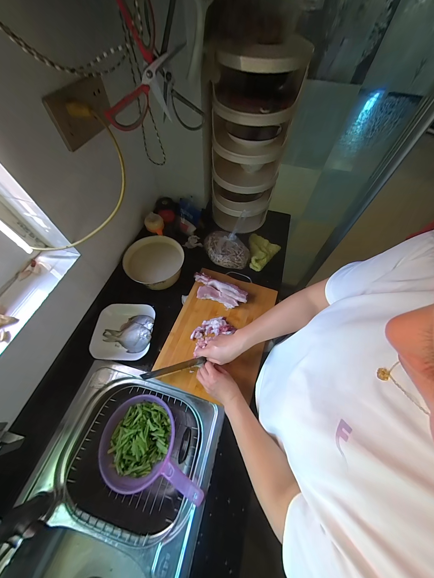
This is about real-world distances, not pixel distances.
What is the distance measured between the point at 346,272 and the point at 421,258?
0.412 feet

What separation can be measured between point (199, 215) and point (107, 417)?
0.789m

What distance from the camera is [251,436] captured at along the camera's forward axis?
0.410m

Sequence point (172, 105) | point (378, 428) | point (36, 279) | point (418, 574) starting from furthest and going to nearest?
1. point (36, 279)
2. point (172, 105)
3. point (378, 428)
4. point (418, 574)

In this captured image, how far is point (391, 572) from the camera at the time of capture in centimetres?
14.9

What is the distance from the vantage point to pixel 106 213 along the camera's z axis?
2.156ft

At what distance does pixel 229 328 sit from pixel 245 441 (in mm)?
291

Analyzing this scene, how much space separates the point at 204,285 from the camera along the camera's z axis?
0.708 meters

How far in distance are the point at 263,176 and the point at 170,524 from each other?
3.384 ft

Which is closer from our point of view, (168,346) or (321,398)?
(321,398)

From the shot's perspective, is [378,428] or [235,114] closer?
[378,428]

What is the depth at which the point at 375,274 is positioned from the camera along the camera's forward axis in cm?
28.6

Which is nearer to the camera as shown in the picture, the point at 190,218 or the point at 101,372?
the point at 101,372

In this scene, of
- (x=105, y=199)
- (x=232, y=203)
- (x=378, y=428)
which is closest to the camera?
(x=378, y=428)

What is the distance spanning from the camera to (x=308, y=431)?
25.4 centimetres

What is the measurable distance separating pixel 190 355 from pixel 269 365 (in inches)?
9.91

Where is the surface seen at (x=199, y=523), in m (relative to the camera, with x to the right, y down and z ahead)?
(-0.039, 0.524, 0.457)

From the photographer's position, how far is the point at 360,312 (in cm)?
26.9

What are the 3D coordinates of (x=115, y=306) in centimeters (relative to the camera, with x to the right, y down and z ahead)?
(-32.9, 5.7, 66.6)

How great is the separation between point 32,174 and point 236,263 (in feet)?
2.069

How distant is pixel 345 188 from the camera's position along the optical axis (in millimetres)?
935

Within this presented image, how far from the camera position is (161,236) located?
748mm

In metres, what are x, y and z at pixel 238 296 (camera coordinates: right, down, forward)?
(0.072, 0.024, 0.680)
